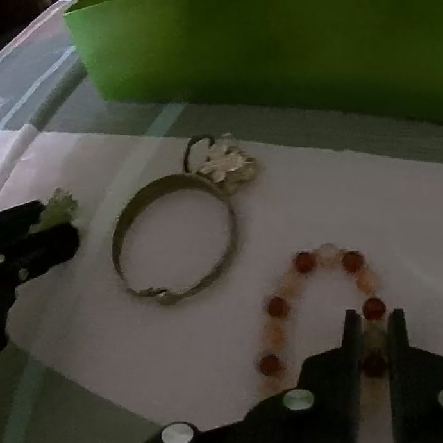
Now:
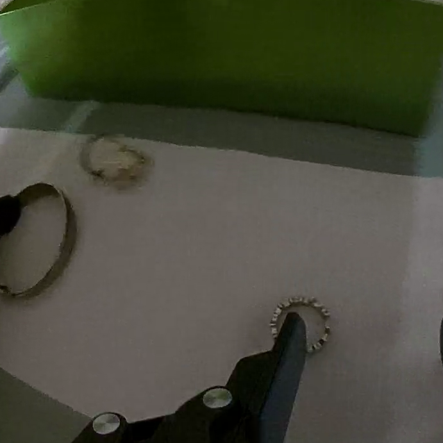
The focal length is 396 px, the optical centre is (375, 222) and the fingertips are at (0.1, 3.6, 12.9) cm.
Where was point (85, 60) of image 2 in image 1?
[168, 59]
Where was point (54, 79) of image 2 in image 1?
[132, 80]
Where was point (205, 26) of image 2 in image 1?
[303, 22]
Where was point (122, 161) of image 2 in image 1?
[230, 163]
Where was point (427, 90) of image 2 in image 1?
out of view
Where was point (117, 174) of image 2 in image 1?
[224, 178]
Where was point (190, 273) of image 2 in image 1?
[326, 280]
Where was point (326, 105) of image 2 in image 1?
out of view
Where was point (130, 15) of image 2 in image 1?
[217, 10]
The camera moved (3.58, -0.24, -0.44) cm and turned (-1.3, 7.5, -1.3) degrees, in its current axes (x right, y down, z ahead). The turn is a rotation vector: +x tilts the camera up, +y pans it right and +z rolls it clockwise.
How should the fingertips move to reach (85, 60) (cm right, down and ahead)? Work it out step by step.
Same point in image 1: (168, 59)
Lens distortion: too large to triangulate
Depth by eye ≈ 16.4 cm
Right of the camera ≈ -16.3 cm
Down from the camera ≈ -9.1 cm
Offset = (right, down, depth) − fingertips = (-16.3, -9.1, 16.4) − (0.1, 3.6, 12.9) = (-16.4, -12.7, 3.5) cm
Is that point where the fingertips would close? no
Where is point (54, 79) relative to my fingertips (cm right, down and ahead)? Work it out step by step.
Same point in image 1: (132, 80)
Lens distortion: too large to triangulate
Depth by eye ≈ 17.6 cm
Right of the camera ≈ -20.4 cm
Down from the camera ≈ -9.1 cm
Offset = (right, down, depth) − fingertips = (-20.4, -9.1, 17.6) − (0.1, 3.6, 12.9) = (-20.5, -12.7, 4.7) cm
Is that point where the fingertips would close? no
